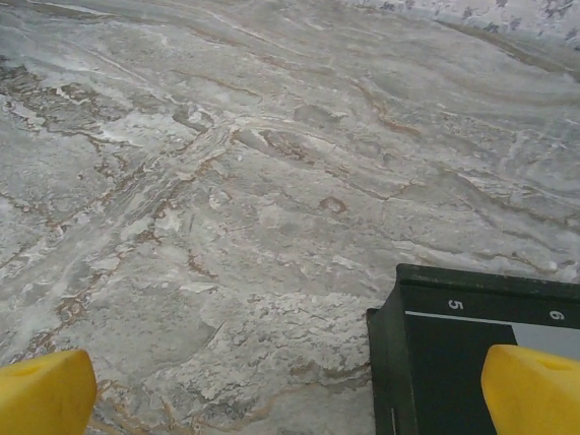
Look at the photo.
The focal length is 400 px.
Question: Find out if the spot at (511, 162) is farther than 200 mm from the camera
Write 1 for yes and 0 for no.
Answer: 1

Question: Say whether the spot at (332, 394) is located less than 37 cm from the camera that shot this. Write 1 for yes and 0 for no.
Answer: 1

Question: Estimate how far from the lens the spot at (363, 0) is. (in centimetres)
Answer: 41.4

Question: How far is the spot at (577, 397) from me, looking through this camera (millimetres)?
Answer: 67

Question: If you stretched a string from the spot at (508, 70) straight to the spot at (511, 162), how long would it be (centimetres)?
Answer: 12.8

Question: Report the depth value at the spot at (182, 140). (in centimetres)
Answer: 23.4

